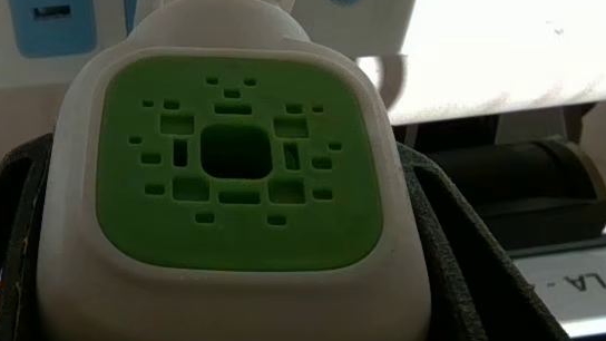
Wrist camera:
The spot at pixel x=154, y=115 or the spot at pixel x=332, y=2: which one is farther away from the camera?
spot at pixel x=332, y=2
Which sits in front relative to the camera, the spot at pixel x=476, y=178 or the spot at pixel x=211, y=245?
spot at pixel x=211, y=245
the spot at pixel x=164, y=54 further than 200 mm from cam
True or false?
False
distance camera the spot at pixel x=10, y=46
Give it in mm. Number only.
156
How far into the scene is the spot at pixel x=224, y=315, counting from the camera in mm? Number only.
80
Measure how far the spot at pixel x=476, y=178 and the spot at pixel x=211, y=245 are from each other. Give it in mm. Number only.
491
